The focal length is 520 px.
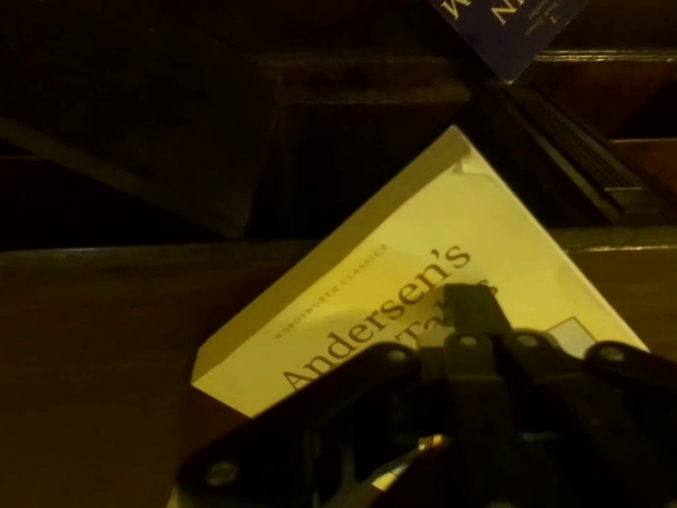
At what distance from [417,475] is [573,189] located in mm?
201

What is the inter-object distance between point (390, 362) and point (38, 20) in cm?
23.4

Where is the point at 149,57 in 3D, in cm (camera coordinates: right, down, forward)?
(-9.8, -10.3, 28.0)

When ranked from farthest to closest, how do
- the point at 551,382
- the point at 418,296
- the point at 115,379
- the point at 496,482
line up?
1. the point at 115,379
2. the point at 418,296
3. the point at 551,382
4. the point at 496,482

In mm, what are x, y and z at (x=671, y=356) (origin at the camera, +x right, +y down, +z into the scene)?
(148, 46, 219)

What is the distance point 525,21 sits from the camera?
0.354 meters

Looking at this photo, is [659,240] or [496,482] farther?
[659,240]

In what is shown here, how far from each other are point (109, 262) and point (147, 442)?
0.096 metres

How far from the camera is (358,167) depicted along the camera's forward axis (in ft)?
1.436

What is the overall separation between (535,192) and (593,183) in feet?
0.098

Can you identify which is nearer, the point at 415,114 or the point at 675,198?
the point at 675,198

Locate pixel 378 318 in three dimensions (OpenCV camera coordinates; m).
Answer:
(0.013, 0.022, 0.172)

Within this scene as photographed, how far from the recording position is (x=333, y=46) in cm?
38.8

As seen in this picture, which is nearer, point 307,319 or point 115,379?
point 307,319

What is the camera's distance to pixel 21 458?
239 millimetres

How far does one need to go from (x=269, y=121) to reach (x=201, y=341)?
146 mm

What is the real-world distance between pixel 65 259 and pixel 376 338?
0.110 meters

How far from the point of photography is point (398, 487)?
0.276ft

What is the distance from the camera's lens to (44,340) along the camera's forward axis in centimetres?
20.1

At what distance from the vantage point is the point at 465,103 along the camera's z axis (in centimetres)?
40.9

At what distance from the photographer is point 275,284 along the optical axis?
0.592ft

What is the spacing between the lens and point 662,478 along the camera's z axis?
7.1 cm

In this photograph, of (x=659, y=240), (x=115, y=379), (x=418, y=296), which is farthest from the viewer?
(x=115, y=379)
